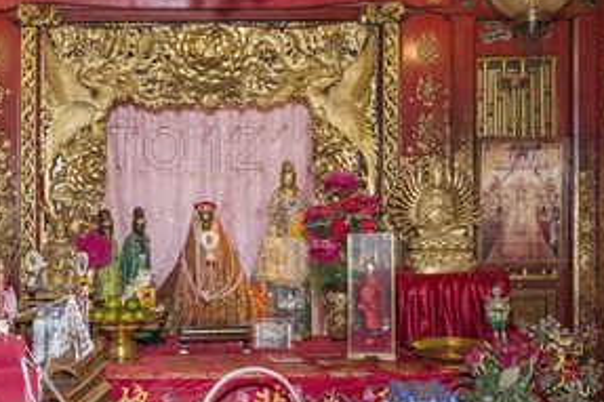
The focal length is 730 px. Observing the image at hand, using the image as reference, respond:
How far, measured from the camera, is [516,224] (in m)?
6.03

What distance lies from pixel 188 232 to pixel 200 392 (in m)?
2.42

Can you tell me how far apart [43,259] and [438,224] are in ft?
9.12

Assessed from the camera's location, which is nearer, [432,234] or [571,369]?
[571,369]

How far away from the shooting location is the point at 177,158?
6.07 metres

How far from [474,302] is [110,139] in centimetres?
309

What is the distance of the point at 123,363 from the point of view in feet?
12.8

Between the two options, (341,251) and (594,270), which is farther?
(594,270)

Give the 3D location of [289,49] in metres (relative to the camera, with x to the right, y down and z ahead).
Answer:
(-0.11, -1.18, 5.79)

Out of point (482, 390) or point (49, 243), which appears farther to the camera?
point (49, 243)

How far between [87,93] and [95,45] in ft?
1.26

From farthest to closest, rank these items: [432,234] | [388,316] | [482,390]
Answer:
[432,234]
[388,316]
[482,390]

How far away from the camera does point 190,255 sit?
214 inches

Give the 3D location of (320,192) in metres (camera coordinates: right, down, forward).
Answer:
(0.13, -0.06, 5.75)

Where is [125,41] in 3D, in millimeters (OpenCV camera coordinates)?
(-1381, -1252, 5590)

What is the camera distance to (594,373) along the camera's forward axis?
3.14 m

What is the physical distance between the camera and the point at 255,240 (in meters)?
6.14

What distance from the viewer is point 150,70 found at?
5622 mm

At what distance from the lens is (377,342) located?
4267 millimetres

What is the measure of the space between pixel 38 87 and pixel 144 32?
0.93 metres

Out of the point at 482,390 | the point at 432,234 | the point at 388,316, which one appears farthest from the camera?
the point at 432,234

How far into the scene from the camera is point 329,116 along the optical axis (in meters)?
5.82

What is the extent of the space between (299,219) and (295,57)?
1.31 meters
